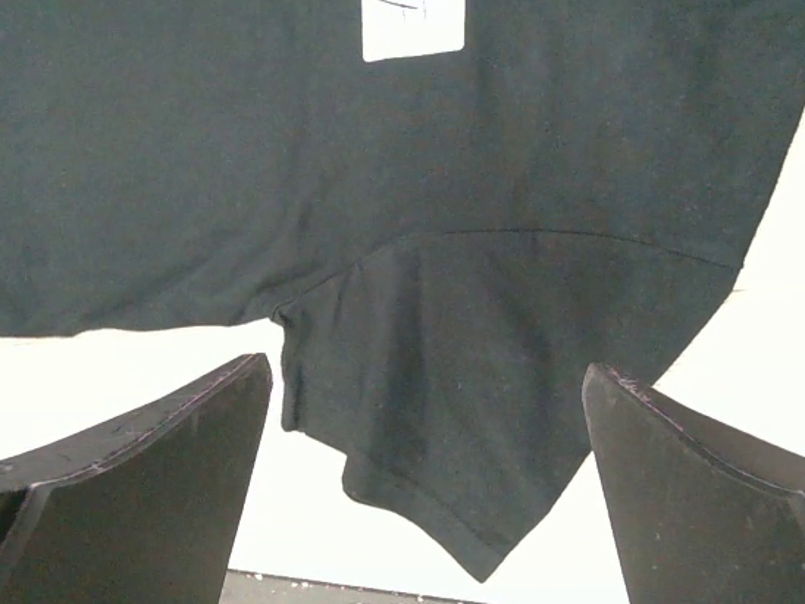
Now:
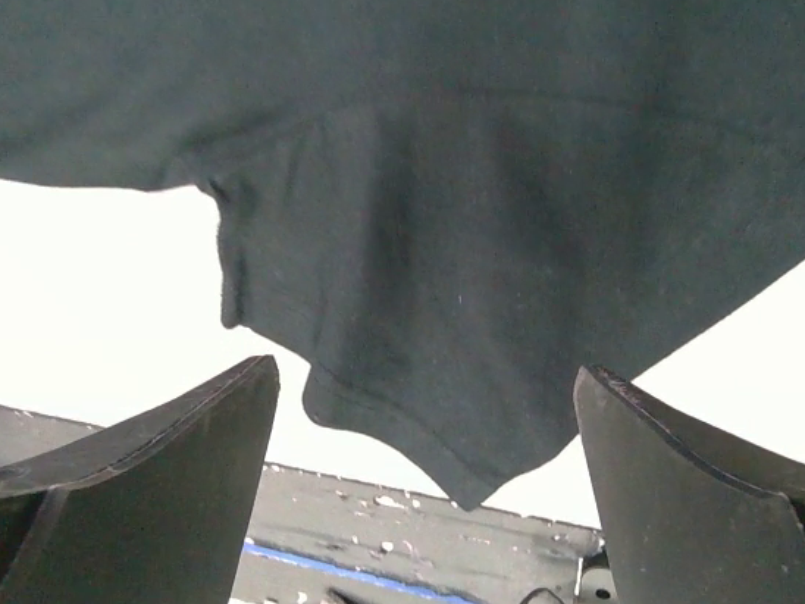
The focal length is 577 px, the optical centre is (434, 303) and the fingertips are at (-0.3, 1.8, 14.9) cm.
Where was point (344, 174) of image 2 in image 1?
[375, 298]
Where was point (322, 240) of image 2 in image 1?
[361, 352]
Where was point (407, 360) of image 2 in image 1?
[423, 442]
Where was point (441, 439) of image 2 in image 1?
[454, 511]
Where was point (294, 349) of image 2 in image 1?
[338, 446]
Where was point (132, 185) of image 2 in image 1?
[218, 323]
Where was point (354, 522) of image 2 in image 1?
out of view
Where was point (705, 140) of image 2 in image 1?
[616, 249]
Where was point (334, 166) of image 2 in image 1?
[369, 294]
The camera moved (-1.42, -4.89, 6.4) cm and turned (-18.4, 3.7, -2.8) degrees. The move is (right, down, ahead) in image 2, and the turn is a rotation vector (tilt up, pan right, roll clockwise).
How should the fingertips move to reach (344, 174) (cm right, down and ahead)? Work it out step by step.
Same point in image 1: (375, 298)
Lens distortion: small
Corrected for the turn = (375, 298) rotated by (18.4, -3.7, 2.8) degrees = (337, 100)
Disparity in y = 100 − 174 = -74 px
Pixels from centre = 100 − 303 = -203 px
Depth = (focal length × move down − pixels from centre × move ahead) ÷ disparity = (577 × (-4.89) − (-203) × 6.4) ÷ (-74) = (-2821.53 − (-1299.2)) ÷ (-74) = -1522.33 ÷ (-74) = 20.6 cm
Right of the camera = (x − centre x) × depth ÷ focal length = (344 − 434) × 20.6 ÷ 577 = -3.2 cm
Down from the camera = (y − centre y) × depth ÷ focal length = (174 − 303) × 20.6 ÷ 577 = -4.6 cm
Offset = (right, down, depth) − fingertips = (-3.2, -4.6, 20.6) − (-0.3, 1.8, 14.9) = (-2.9, -6.4, 5.7) cm
If I closed now, would that point be between the fingertips? no
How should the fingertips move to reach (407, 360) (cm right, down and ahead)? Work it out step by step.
Same point in image 1: (423, 442)
Lens distortion: small
Corrected for the turn = (423, 442) rotated by (18.4, -3.7, 2.8) degrees = (384, 253)
Disparity in y = 253 − 360 = -107 px
Pixels from centre = 253 − 303 = -50 px
Depth = (focal length × move down − pixels from centre × move ahead) ÷ disparity = (577 × (-4.89) − (-50) × 6.4) ÷ (-107) = (-2821.53 − (-320)) ÷ (-107) = -2501.53 ÷ (-107) = 23.4 cm
Right of the camera = (x − centre x) × depth ÷ focal length = (407 − 434) × 23.4 ÷ 577 = -1.1 cm
Down from the camera = (y − centre y) × depth ÷ focal length = (360 − 303) × 23.4 ÷ 577 = 2.3 cm
Offset = (right, down, depth) − fingertips = (-1.1, 2.3, 23.4) − (-0.3, 1.8, 14.9) = (-0.8, 0.5, 8.5) cm
If I closed now, would that point be between the fingertips? no
